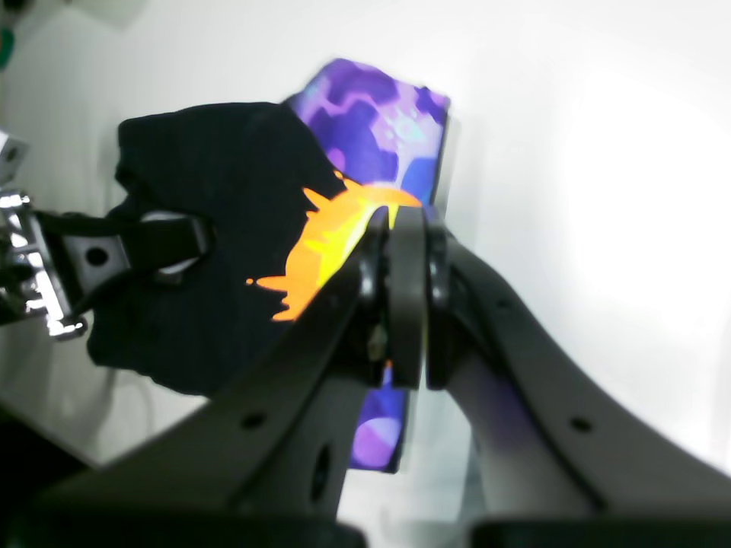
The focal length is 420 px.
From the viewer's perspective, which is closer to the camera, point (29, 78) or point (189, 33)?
point (189, 33)

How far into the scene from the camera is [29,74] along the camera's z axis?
54.1cm

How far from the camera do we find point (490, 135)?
0.666ft

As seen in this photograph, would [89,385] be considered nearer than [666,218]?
No

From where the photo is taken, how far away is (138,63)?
1.325 ft

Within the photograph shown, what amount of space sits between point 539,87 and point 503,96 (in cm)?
1.7

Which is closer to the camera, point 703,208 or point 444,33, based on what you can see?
point 703,208

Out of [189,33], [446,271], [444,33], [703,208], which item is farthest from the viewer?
[189,33]

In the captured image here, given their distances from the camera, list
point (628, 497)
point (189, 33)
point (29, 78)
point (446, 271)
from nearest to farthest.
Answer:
point (628, 497) → point (446, 271) → point (189, 33) → point (29, 78)

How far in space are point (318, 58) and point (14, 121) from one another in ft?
1.568

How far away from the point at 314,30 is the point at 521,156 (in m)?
0.174

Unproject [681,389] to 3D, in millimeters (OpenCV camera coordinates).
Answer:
(122, 45, 148)

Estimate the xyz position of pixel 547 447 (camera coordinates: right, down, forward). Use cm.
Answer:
(2.4, 2.3, 5.3)

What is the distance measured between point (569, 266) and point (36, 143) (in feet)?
1.911

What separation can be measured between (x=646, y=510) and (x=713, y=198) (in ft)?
0.523

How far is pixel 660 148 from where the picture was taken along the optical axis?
0.523 ft

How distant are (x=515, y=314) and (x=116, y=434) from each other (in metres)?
0.405

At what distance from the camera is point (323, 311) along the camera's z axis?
0.085 meters

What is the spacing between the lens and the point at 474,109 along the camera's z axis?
21.0cm

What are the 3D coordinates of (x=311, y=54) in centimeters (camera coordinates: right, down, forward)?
(-3.4, -14.4, 27.9)

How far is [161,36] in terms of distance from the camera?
0.388 m

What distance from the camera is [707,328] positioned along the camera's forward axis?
14.4 centimetres

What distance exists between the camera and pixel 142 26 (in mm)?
409
